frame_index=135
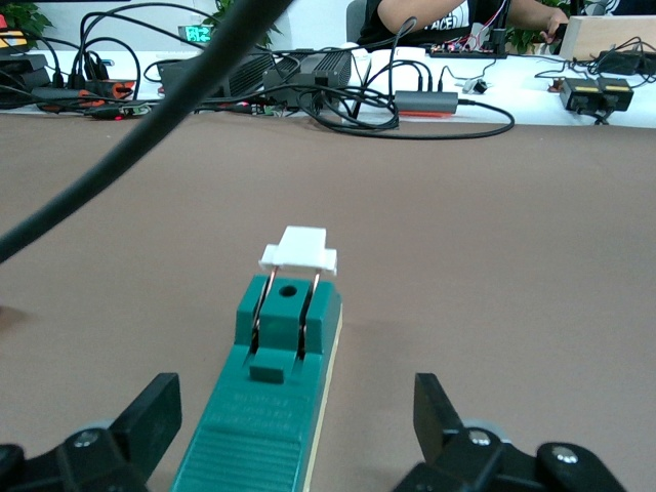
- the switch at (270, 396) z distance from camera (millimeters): 161
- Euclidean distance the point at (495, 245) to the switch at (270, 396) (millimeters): 218
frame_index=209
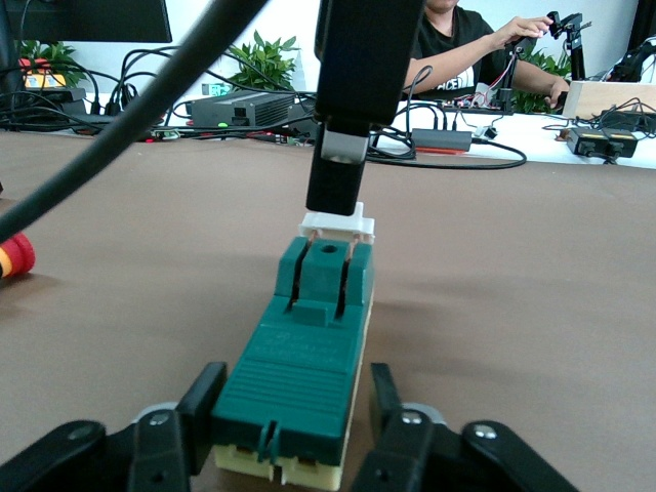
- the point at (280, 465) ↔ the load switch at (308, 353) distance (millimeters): 39
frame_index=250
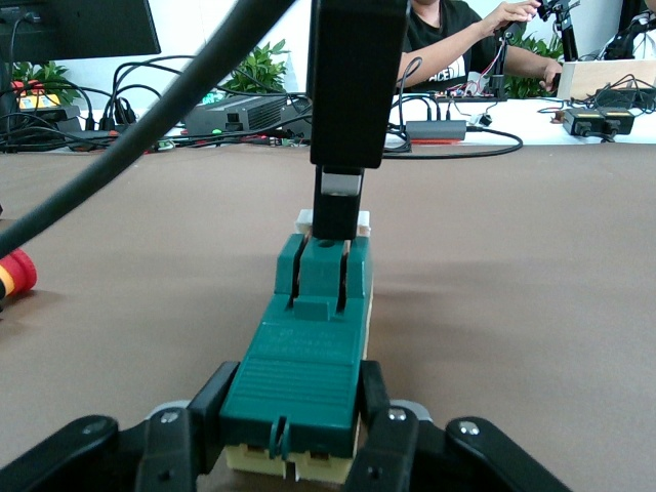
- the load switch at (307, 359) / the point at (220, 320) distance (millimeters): 92
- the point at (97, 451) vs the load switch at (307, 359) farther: load switch at (307, 359)
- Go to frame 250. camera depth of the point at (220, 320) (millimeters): 221
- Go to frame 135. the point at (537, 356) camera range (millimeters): 214
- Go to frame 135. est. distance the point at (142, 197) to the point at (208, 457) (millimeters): 303
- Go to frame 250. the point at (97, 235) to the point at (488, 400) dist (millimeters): 329
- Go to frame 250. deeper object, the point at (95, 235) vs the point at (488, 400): point at (95, 235)
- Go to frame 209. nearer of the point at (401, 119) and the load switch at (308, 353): load switch at (308, 353)
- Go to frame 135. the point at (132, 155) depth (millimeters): 107
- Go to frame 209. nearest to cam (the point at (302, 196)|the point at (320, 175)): point at (320, 175)
